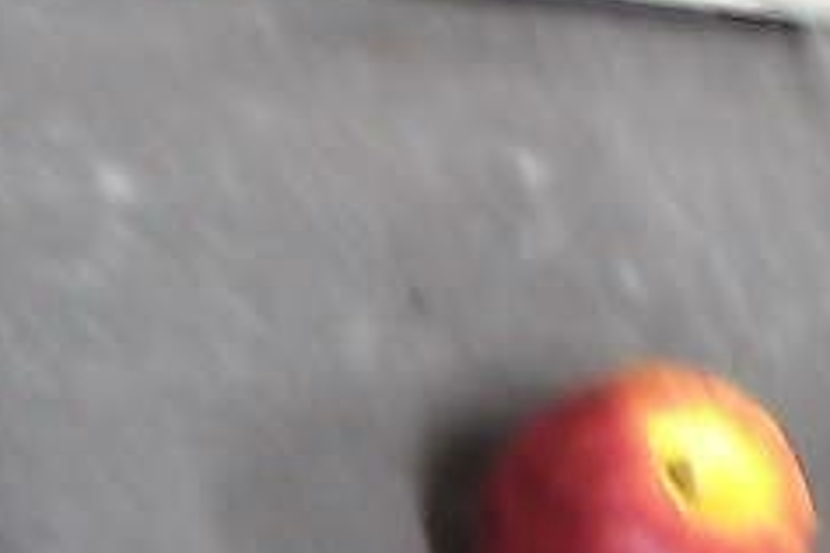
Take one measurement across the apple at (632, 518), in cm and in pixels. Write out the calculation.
Physical span ≈ 7.8 cm
Endpoints: (471, 515), (814, 522)
Span in the image = √((814 − 471)² + (522 − 515)²) = 343 px
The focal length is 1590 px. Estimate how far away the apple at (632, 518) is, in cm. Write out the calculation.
Depth = focal length × physical span / span in the image = 1590 × 7.8 / 343 = 36.2 cm
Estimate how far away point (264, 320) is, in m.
0.38
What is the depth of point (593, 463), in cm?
33.7
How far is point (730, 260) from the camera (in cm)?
48.7
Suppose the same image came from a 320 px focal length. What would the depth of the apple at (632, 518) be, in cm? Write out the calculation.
Depth = focal length × physical span / span in the image = 320 × 7.8 / 343 = 7.3 cm
